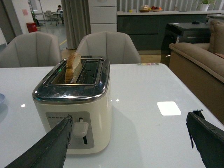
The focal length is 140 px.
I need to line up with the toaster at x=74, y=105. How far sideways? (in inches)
3.0 in to the left, roughly.
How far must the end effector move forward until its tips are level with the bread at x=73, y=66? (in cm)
23.6 cm.
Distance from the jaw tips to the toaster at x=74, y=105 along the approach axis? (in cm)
That'd be 12.0 cm.
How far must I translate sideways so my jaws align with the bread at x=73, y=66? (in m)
It's 0.104 m to the left.
